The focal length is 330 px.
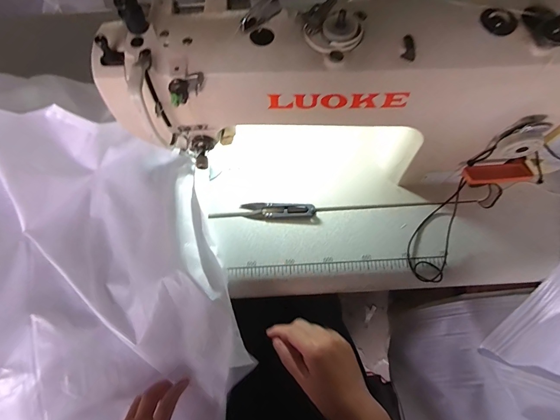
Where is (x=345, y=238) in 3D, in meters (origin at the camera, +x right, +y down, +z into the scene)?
(0.089, 0.039, 0.451)

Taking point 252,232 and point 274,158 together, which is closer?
point 252,232

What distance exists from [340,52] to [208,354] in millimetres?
384

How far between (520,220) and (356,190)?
8.68 inches

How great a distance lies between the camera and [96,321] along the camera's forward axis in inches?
17.52

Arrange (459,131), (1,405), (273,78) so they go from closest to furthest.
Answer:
(273,78) < (459,131) < (1,405)

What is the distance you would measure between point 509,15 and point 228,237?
0.375 metres

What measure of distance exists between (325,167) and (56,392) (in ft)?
1.558

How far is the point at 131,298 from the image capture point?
437 millimetres

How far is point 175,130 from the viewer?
342 mm

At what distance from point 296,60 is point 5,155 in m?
0.337

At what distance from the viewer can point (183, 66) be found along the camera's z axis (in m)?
0.281

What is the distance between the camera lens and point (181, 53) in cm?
28.4

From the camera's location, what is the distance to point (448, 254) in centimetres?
43.5

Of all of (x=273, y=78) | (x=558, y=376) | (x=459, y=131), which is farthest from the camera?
(x=558, y=376)

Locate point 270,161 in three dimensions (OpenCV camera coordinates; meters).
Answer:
(-0.015, -0.074, 0.501)

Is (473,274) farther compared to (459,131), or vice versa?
(473,274)

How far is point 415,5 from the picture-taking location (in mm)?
301

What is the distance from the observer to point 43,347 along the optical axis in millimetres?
413

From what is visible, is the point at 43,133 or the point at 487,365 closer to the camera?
the point at 43,133

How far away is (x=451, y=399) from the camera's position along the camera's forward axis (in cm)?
61.2

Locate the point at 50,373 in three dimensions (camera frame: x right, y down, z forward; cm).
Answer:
(-29.0, 20.7, 42.0)

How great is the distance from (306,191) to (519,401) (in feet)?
1.537
